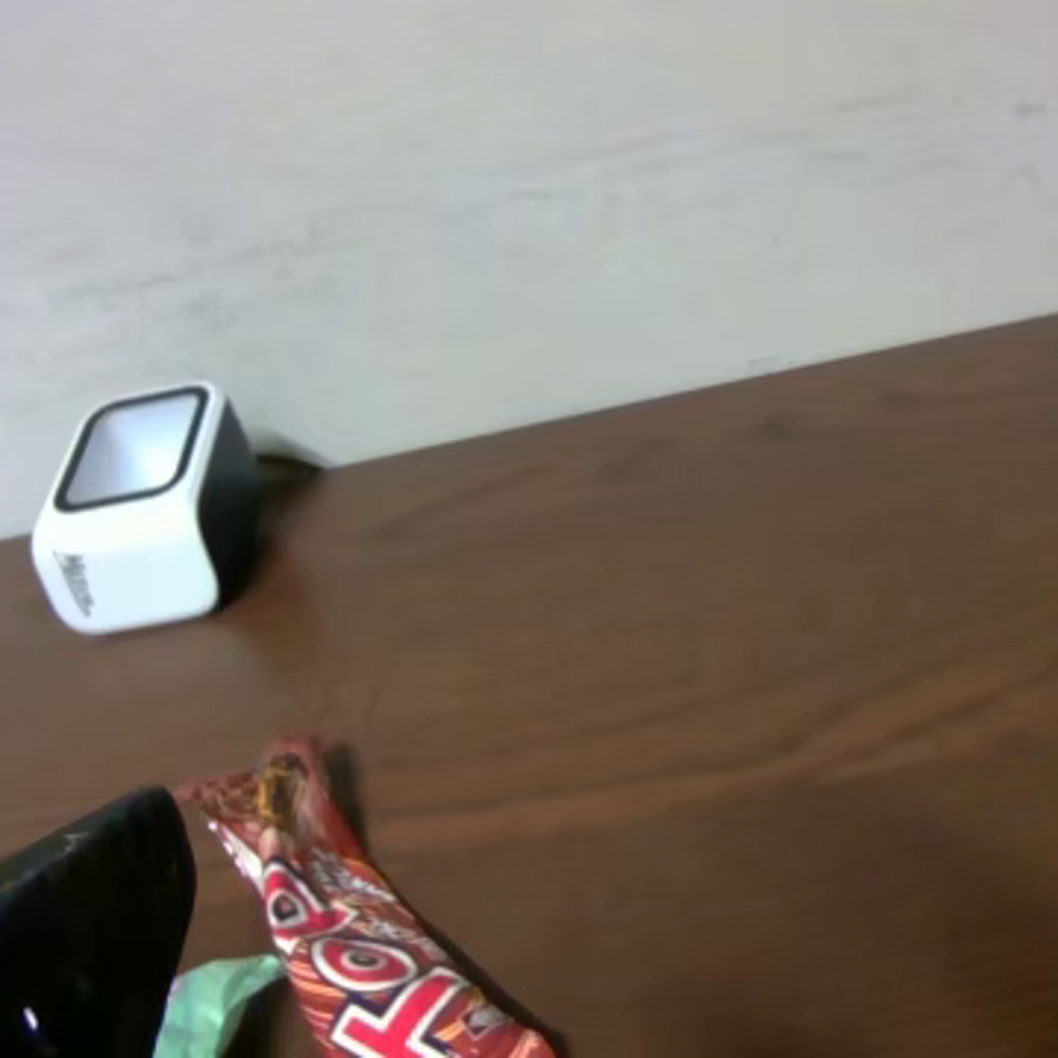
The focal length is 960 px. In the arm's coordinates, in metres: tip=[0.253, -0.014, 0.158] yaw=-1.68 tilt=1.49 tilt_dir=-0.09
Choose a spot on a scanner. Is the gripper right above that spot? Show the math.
Scanner: at (145, 509)
Where the gripper would land: below the image
Gap right in the image ≈ -0.277 m
Gap up in the image ≈ 0.337 m
Image right, in the arm's axes = (cos(yaw), sin(yaw)) = (cos(-1.68), sin(-1.68)) = (-0.109, -0.994)
Image up, in the arm's axes = (-sin(yaw), cos(yaw)) = (0.994, -0.109)
Move = gap right × image right + gap up × image up = -0.277 × (-0.109, -0.994) + 0.337 × (0.994, -0.109) = (0.365, 0.239) m
Target = tip + move = (0.253, -0.014) + (0.365, 0.239) = (0.618, 0.225) m
Distance to move = √(0.365² + 0.239²) = 0.436 m
Lined up (within 0.02 m)? 0.436 ≥ 0.02, so no
